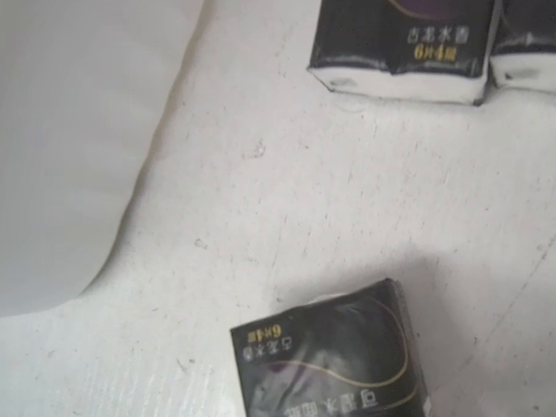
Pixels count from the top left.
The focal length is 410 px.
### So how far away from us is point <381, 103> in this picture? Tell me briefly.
The depth is 12 centimetres.

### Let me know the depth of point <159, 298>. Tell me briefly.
It's about 15 centimetres away.

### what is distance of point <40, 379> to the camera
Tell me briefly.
The camera is 17 centimetres from point <40, 379>.

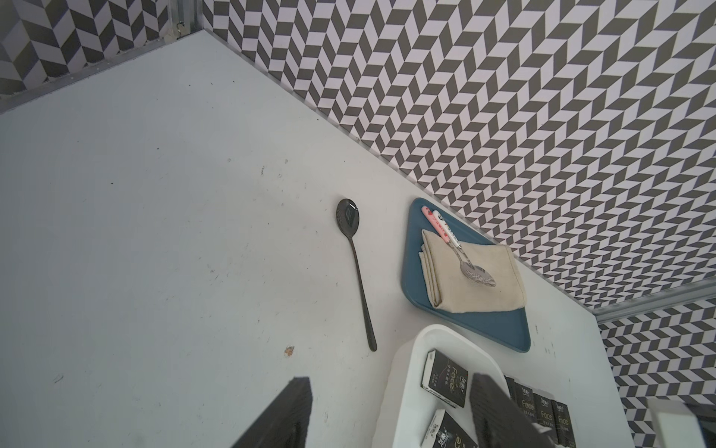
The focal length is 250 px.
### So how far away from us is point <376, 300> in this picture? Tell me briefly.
The depth is 37 centimetres.

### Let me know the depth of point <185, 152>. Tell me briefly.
It's about 32 centimetres away.

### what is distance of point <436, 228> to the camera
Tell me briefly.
The camera is 50 centimetres from point <436, 228>.

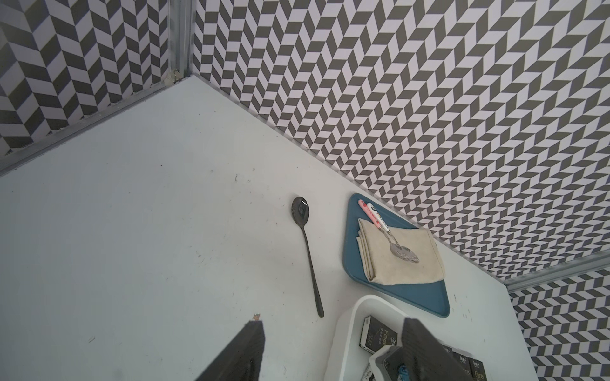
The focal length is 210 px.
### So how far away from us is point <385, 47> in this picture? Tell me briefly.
The depth is 40 centimetres.

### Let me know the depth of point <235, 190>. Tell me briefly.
It's about 40 centimetres away.

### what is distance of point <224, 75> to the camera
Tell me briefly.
The camera is 49 centimetres from point <224, 75>.

